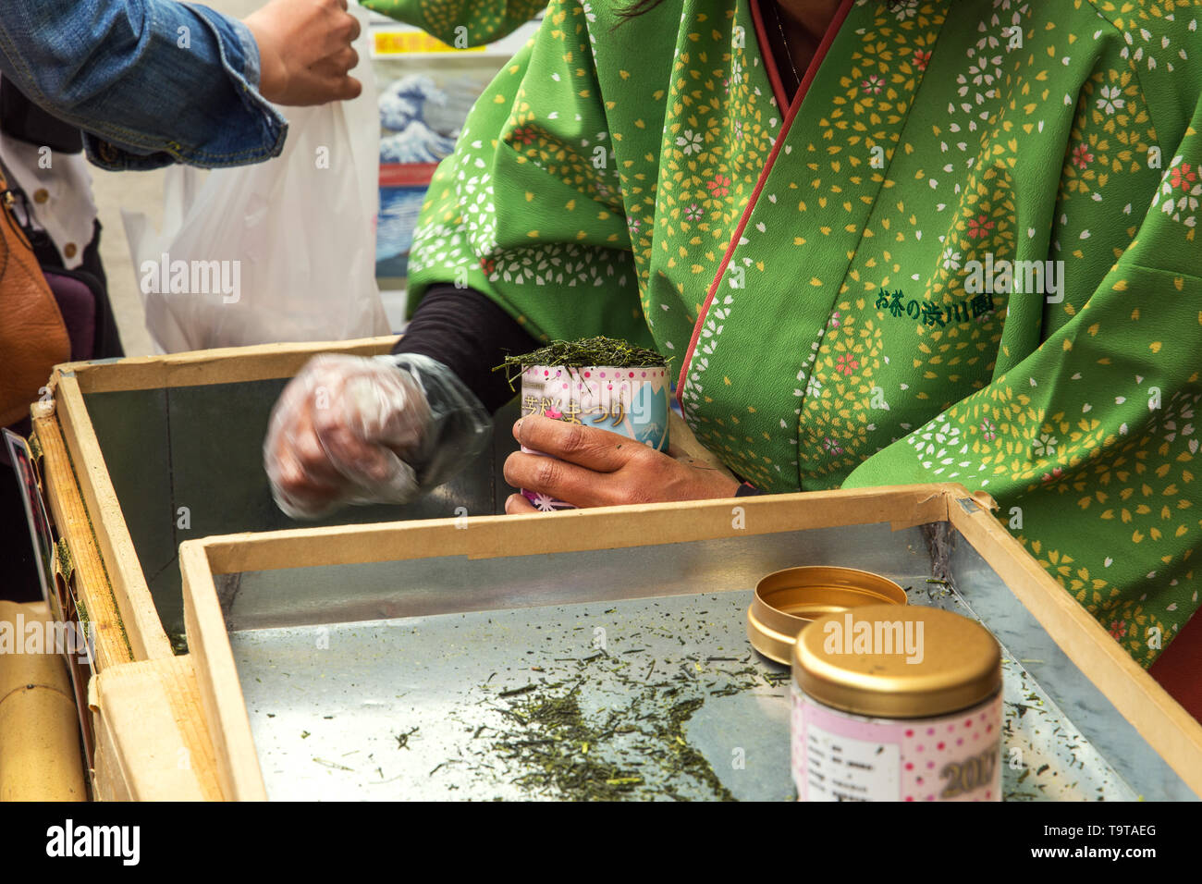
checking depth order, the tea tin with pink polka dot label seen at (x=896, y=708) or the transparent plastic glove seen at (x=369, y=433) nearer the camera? the tea tin with pink polka dot label
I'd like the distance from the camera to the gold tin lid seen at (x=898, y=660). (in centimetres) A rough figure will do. 63 cm
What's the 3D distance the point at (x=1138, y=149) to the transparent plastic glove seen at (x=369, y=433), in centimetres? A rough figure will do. 44 cm
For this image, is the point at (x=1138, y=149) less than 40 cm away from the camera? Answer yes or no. no
